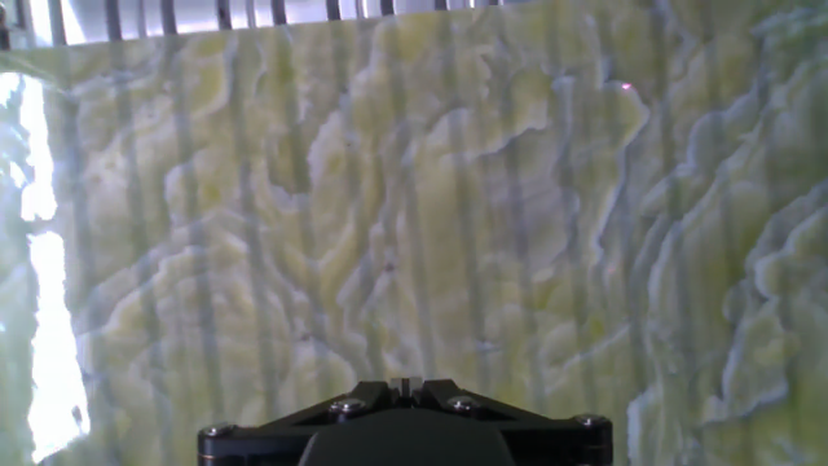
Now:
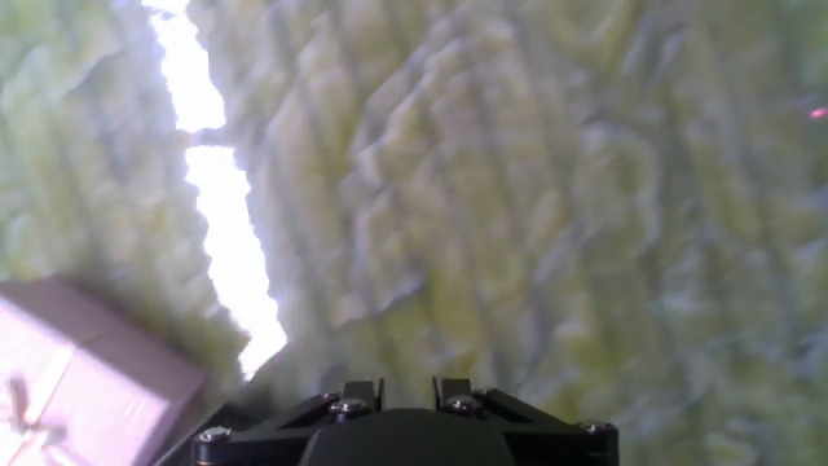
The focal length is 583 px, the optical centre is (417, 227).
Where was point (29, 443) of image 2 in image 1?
out of view
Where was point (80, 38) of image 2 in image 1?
out of view
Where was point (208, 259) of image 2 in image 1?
out of view
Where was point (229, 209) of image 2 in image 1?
out of view
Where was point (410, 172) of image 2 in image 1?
[125, 365]
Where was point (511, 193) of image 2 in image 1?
[221, 397]
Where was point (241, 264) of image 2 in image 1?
out of view
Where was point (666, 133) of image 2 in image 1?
[366, 361]
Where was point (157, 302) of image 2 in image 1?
out of view
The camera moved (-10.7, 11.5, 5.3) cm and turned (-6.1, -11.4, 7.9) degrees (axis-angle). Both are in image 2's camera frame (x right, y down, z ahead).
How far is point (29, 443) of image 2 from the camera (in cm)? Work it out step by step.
Match in image 1: out of view, so can't triangulate
Depth ~ 39.7 cm
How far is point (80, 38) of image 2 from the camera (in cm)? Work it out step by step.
Match in image 1: out of view, so can't triangulate
Depth ~ 44.1 cm
